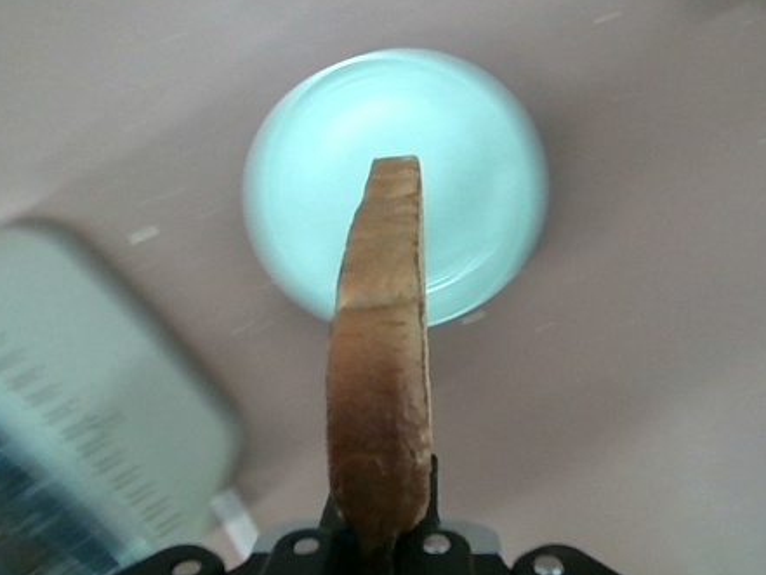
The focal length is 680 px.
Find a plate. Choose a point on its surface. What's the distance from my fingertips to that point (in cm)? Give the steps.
Where the fingertips would meet: pixel (387, 491), depth ≈ 16.4 cm
Plate: pixel (391, 103), depth ≈ 46.3 cm
Forward = object depth - fingertip depth = 46.3 - 16.4 = 29.9 cm
Right of the fingertips ≈ -1.6 cm
Down from the fingertips ≈ -15.4 cm
Straight-line distance = sqrt(forward^2 + right^2 + down^2) = sqrt(29.9^2 + (-1.6)^2 + (-15.4)^2) = 33.7 cm
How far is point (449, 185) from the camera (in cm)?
48.4
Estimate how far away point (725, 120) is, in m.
0.487
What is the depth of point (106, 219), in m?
0.489
